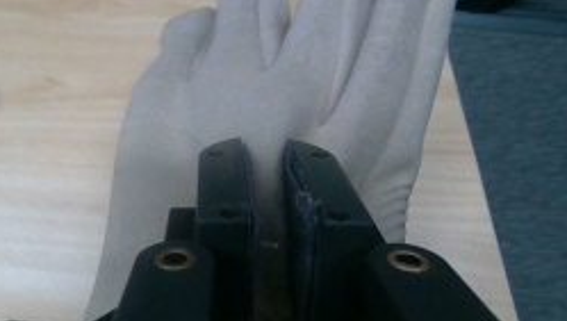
- Is the gap between the camera and the spot at x=529, y=12 smaller than 100 inches? Write 1 for yes and 0 for no.
= 1
- Give the 3D distance separating the spot at x=395, y=262 and the spot at x=511, y=26. Use inches. A rough figure will do. Just the number.
= 53
- Which one's further back, the spot at x=511, y=26 or the spot at x=395, y=262?
= spot at x=511, y=26
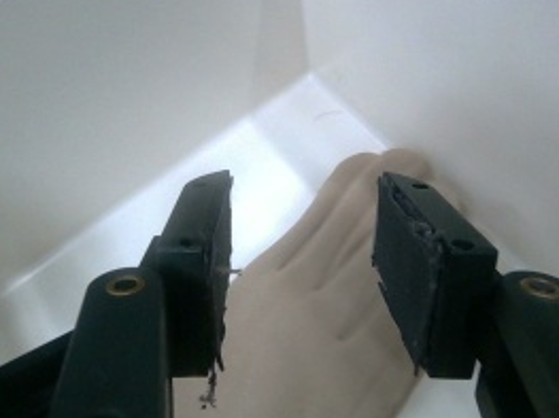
- Is the gap between the camera and the spot at x=509, y=179 smaller than 20 inches? Write 1 for yes and 0 for no.
= 1
- Give the 3D distance separating the spot at x=443, y=102 and the spot at x=264, y=410. Use inches. A rough figure will do. Just the number.
= 6
- Which one's further back, the spot at x=298, y=77 or the spot at x=443, y=102?
= spot at x=298, y=77
